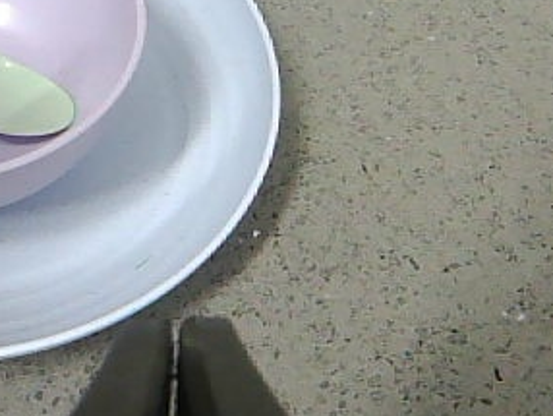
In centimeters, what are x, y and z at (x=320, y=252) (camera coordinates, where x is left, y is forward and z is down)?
(-1.6, 34.9, 1.6)

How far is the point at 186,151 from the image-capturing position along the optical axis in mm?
354

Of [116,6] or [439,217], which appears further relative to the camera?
[439,217]

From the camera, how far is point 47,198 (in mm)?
334

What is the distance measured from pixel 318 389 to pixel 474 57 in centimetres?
17.7

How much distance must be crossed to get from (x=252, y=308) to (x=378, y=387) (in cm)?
4.9

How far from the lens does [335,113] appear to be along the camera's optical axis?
38.8 cm

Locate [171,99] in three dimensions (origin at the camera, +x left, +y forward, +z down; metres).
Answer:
(0.041, 0.368, -0.042)

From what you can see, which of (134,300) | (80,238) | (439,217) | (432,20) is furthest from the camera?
(432,20)

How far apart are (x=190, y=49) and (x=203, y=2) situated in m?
0.020

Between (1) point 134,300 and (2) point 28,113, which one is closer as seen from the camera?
(1) point 134,300

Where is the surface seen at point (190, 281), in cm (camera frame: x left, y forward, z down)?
(3.0, 33.2, 2.6)

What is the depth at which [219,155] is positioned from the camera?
1.148 feet

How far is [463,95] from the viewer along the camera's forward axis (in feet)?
1.335

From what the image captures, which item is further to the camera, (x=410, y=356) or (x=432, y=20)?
(x=432, y=20)

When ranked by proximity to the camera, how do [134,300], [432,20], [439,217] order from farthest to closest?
[432,20] > [439,217] > [134,300]

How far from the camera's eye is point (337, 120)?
1.266 ft

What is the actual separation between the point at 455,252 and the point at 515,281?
0.91 inches

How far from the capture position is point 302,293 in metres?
0.339

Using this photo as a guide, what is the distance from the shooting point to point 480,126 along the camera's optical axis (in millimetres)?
399

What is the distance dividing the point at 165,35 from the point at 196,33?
13 millimetres

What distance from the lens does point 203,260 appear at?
313mm

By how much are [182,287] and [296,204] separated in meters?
0.058
